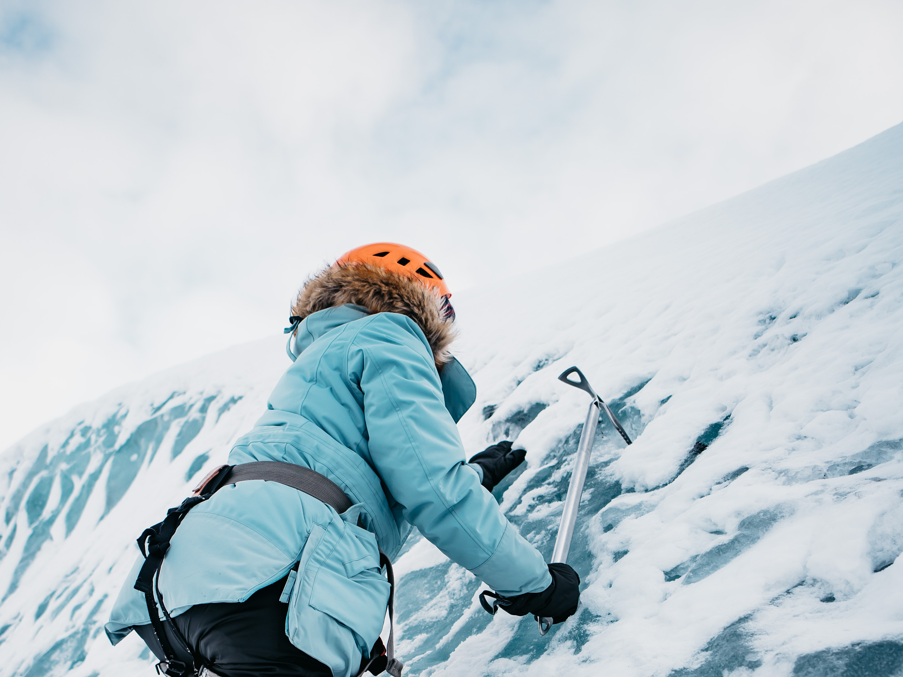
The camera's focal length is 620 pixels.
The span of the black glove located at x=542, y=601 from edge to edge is 0.098 metres.
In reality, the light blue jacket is 0.483 metres wide.
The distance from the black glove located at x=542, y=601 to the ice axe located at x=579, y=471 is 0.374 metres.
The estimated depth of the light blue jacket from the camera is 1.005 metres.
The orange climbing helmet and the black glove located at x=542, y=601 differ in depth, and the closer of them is the black glove.
